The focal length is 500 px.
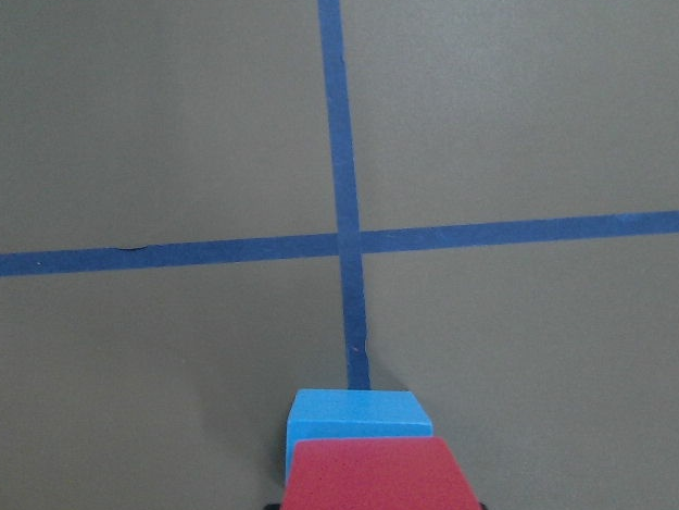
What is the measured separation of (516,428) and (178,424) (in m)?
0.149

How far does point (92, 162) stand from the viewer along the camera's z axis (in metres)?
0.226

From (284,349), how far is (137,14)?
6.54 inches

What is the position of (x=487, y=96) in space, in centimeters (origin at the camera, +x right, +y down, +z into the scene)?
(6.7, -7.2, 23.0)

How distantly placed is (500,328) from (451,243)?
0.144 ft

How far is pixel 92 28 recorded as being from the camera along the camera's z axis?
0.751 feet

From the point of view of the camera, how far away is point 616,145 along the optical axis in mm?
230

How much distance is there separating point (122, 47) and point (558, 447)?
0.266 metres

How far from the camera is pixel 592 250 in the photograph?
0.227m

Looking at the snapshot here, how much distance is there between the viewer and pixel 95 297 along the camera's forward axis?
0.224 metres

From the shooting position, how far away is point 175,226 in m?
0.226

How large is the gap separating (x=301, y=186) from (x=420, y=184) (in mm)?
54

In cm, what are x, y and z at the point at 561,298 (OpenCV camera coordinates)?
(9.9, 2.0, 22.6)

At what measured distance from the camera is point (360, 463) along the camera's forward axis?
0.503ft

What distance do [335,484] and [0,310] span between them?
174mm

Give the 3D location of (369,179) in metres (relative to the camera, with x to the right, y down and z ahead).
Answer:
(0.014, -0.034, 0.228)

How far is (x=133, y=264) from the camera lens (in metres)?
0.225

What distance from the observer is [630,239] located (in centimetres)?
22.8
